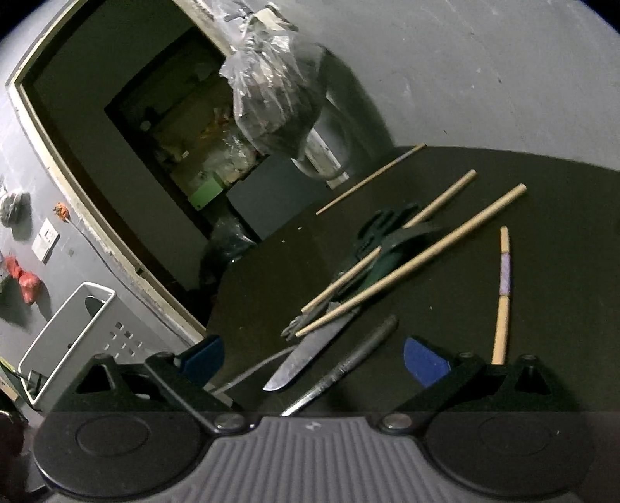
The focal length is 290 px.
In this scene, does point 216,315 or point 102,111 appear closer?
point 216,315

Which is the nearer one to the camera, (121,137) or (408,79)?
(408,79)

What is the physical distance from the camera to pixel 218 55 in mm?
1557

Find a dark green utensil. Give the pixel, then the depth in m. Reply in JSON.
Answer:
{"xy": [386, 263], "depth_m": 0.244}

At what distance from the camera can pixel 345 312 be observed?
23.1 centimetres

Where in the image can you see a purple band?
[503,291]

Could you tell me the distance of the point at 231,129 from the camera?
72.36 inches

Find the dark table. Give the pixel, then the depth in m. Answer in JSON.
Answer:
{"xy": [543, 216], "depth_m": 0.167}

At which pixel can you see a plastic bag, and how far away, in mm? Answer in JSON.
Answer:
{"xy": [279, 104], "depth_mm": 479}

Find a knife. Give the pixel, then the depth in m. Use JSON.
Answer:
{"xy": [310, 355], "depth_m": 0.217}

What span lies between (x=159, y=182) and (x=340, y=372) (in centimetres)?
214.1

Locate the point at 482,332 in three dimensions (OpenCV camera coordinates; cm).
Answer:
(9.6, 3.6, 14.3)

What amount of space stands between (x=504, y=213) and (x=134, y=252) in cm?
107.1

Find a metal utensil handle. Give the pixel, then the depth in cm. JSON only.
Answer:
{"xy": [348, 360], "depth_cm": 19.4}

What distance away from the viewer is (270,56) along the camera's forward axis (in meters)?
0.436

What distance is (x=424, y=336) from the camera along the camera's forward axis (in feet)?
0.562

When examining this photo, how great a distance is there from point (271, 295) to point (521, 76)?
393 mm

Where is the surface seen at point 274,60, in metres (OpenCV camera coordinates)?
(-0.077, -0.396, 0.437)

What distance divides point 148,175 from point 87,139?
65.9cm

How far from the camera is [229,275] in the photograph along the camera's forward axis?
59.3 cm

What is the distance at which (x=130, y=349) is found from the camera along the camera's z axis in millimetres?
185

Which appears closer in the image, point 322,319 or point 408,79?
point 322,319

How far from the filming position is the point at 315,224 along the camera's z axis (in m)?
0.487
